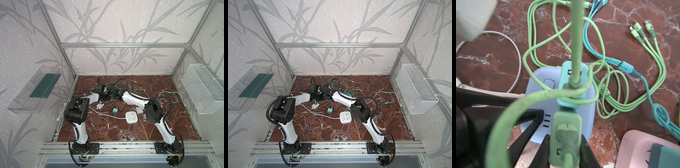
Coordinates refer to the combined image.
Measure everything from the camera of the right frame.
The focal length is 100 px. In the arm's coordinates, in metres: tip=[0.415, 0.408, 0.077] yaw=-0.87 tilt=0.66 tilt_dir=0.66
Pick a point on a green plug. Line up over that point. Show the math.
Green plug: pixel (565, 123)
Spot straight below the gripper: (561, 138)
Gap right in the picture ~ 0.002 m
Gap up in the picture ~ 0.017 m
Picture right, in the arm's axes = (cos(yaw), sin(yaw)) = (cos(-0.87), sin(-0.87)) = (0.645, -0.764)
Picture up, in the arm's axes = (-sin(yaw), cos(yaw)) = (0.764, 0.645)
Move = gap right * picture right + gap up * picture up = 0.002 * (0.645, -0.764) + 0.017 * (0.764, 0.645) = (0.014, 0.009) m
Target = tip + move = (0.415, 0.408) + (0.014, 0.009) = (0.429, 0.417) m
Distance to move = sqrt(0.014**2 + 0.009**2) = 0.017 m
Lined up before moving (within 0.02 m)? 0.017 < 0.02, so yes
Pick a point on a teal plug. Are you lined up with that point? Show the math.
Teal plug: pixel (563, 75)
Spot straight below the gripper: (561, 138)
Gap right in the picture ~ 0.000 m
Gap up in the picture ~ 0.056 m
Picture right, in the arm's axes = (cos(yaw), sin(yaw)) = (cos(-0.87), sin(-0.87)) = (0.645, -0.764)
Picture up, in the arm's axes = (-sin(yaw), cos(yaw)) = (0.764, 0.645)
Move = gap right * picture right + gap up * picture up = 0.000 * (0.645, -0.764) + 0.056 * (0.764, 0.645) = (0.043, 0.036) m
Target = tip + move = (0.415, 0.408) + (0.043, 0.036) = (0.458, 0.444) m
Distance to move = sqrt(0.043**2 + 0.036**2) = 0.056 m
Lined up (within 0.02 m)? 0.056 >= 0.02, so no
